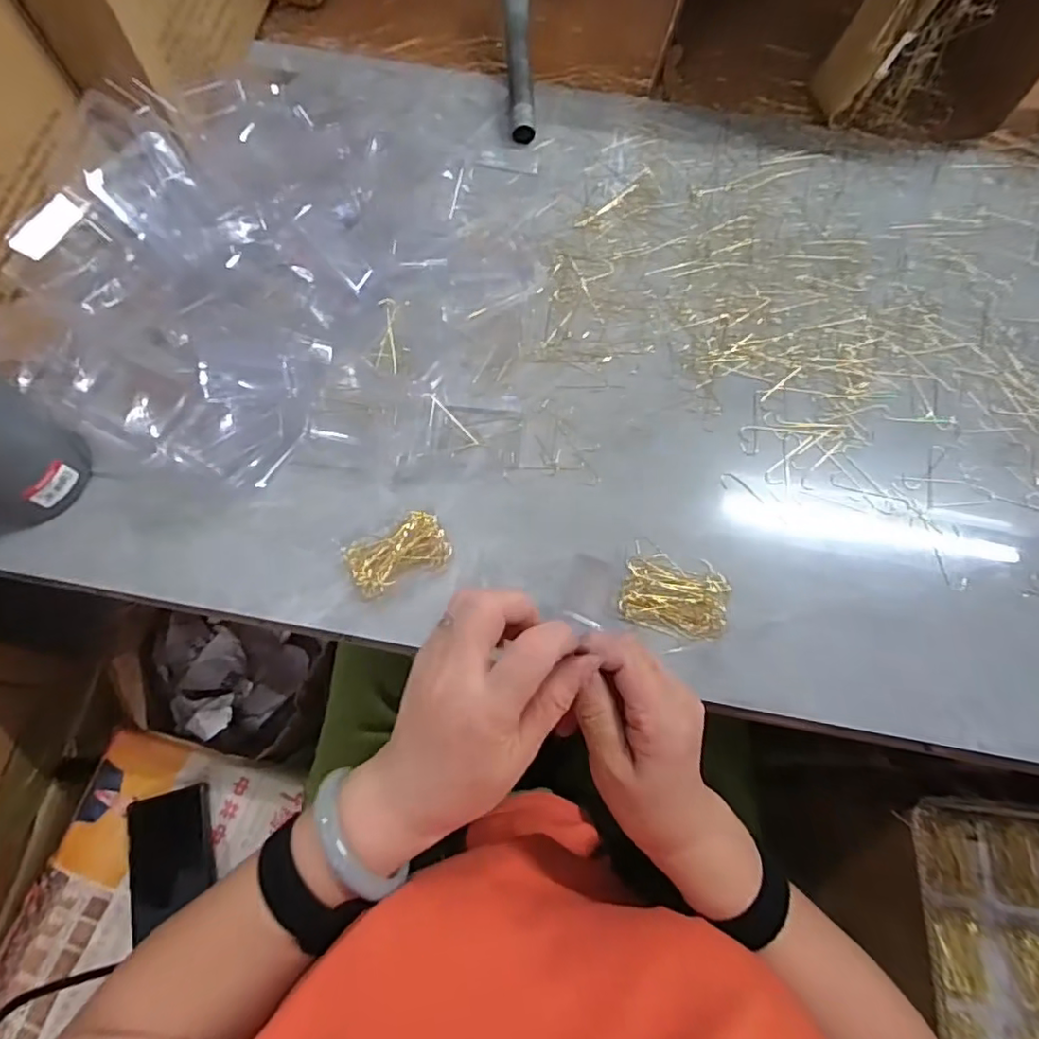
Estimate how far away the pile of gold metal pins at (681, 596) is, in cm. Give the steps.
Opposite edges: (620, 586), (727, 609)
True size ≈ 7.9 cm
Size in pixels = sqrt((727 - 620)^2 + (609 - 586)^2) = 109 px
Focal length ≈ 590 px
Depth = focal length * true size / size in pixels = 590 * 7.9 / 109 = 42.8 cm
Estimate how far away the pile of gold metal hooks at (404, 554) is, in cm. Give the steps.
Opposite edges: (349, 575), (445, 531)
True size ≈ 7.7 cm
Size in pixels = sqrt((445 - 349)^2 + (575 - 531)^2) = 106 px
Depth = focal length * true size / size in pixels = 590 * 7.7 / 106 = 42.9 cm
